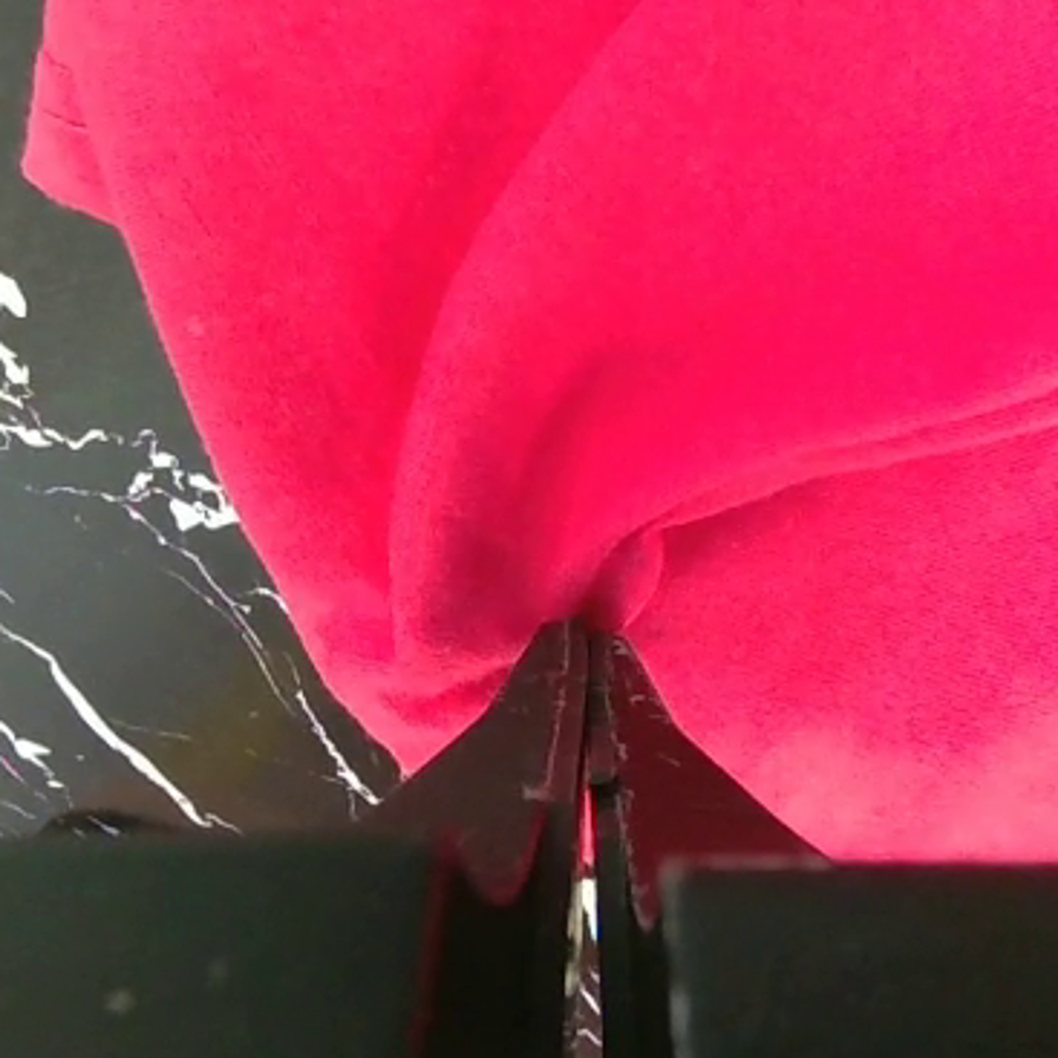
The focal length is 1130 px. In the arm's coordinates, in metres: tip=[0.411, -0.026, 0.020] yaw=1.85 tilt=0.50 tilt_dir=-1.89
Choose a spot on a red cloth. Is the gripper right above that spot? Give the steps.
Red cloth: pixel (921, 263)
Going straight down, the gripper lands at: (621, 617)
Gap right in the image ≈ 0.033 m
Gap up in the image ≈ 0.059 m
Image right, in the arm's axes = (cos(yaw), sin(yaw)) = (cos(1.85), sin(1.85)) = (-0.276, 0.961)
Image up, in the arm's axes = (-sin(yaw), cos(yaw)) = (-0.961, -0.276)
Move = gap right × image right + gap up × image up = 0.033 × (-0.276, 0.961) + 0.059 × (-0.961, -0.276) = (-0.066, 0.015) m
Goal = tip + move = (0.411, -0.026) + (-0.066, 0.015) = (0.345, -0.011) m
Distance to move = √((-0.066)² + 0.015²) = 0.068 m
Lined up (within 0.02 m)? 0.068 ≥ 0.02, so no
